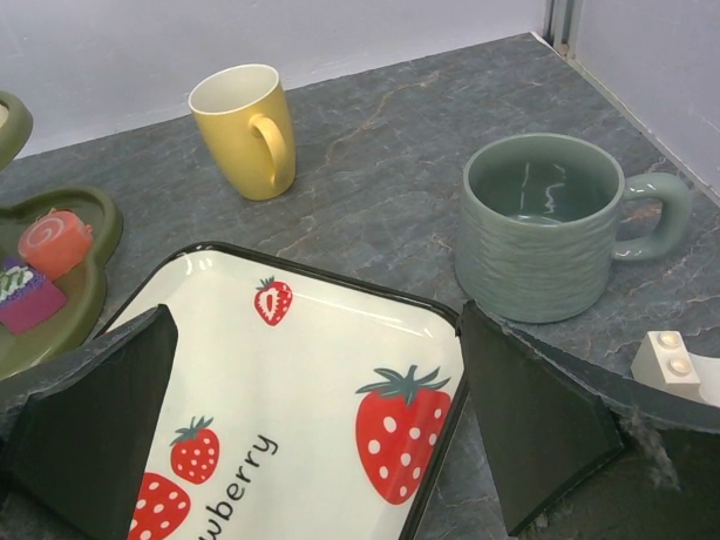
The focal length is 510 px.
<question>Which word, right or left, makes 'the yellow mug is not to the ___ of the gripper' false from the camera's view? Format: JSON</question>
<answer>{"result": "left"}</answer>
<question>If you were moving the yellow mug instead, would you move it right or left, as the camera sees it, to put it dead centre? Format: JSON</question>
<answer>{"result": "right"}</answer>
